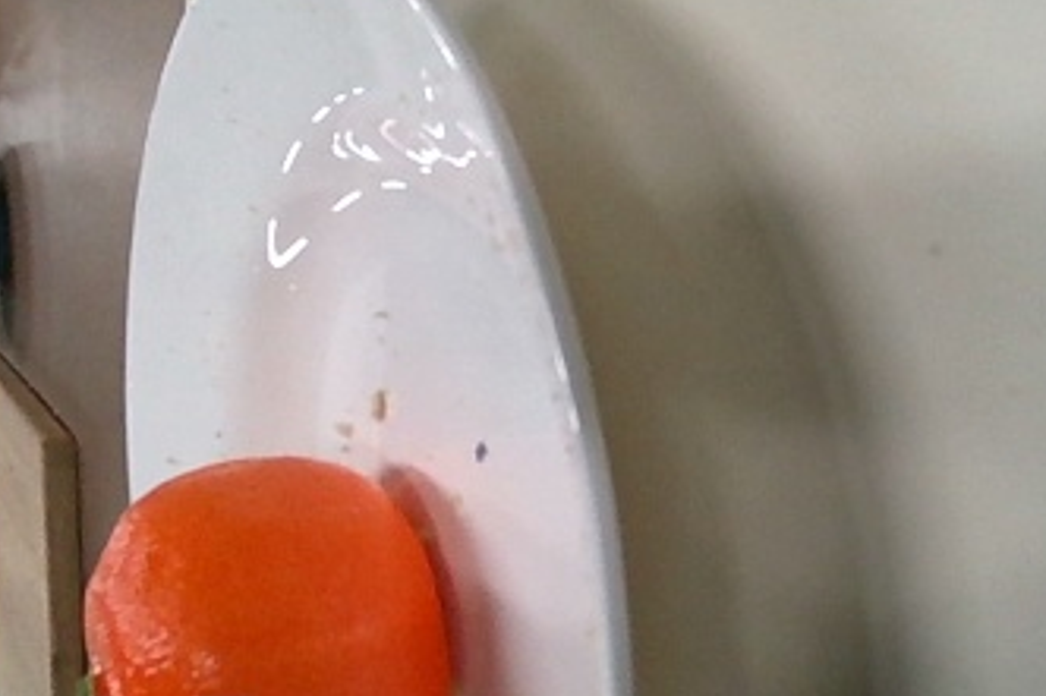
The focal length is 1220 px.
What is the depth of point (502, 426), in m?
0.198
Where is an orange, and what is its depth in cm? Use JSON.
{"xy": [269, 581], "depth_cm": 20.0}
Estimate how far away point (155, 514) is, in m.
0.209
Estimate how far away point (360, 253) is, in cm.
23.7
